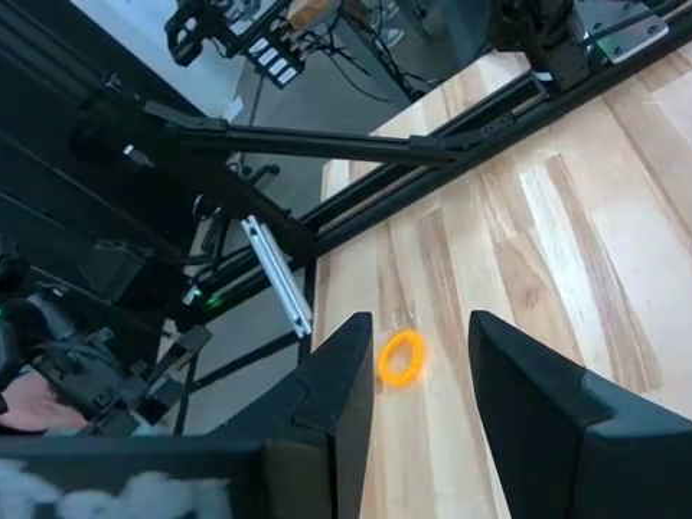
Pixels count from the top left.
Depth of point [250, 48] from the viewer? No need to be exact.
Approximately 61 in.
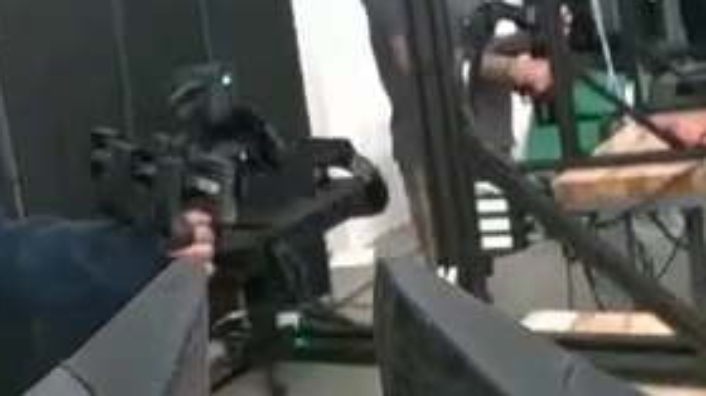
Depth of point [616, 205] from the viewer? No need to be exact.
Approximately 70 in.
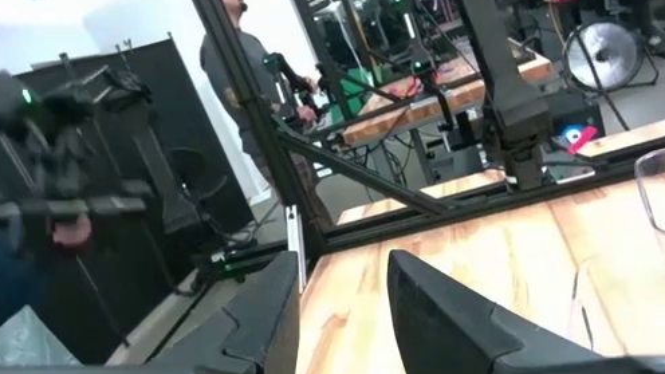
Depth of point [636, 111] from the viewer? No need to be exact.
Approximately 113 in.
